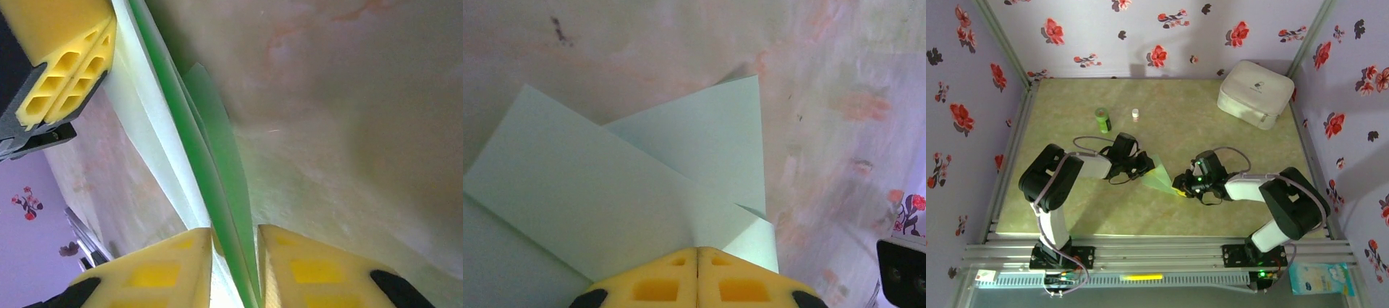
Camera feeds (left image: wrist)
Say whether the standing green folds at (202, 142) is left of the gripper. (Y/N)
Y
